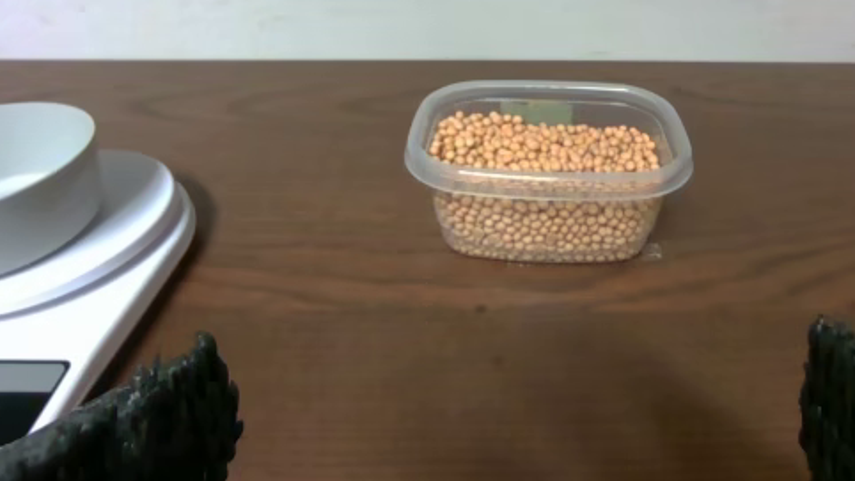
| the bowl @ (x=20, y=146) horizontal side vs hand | Left |
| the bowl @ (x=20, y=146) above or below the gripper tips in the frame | Above |
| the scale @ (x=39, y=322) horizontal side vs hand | Left |
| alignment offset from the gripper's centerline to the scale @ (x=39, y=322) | 22.8cm to the left, 10.4cm down |
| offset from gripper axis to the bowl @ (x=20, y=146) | 28.4cm to the left, 4.5cm down |
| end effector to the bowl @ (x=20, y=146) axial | 23.8cm |
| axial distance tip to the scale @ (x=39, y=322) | 15.1cm |
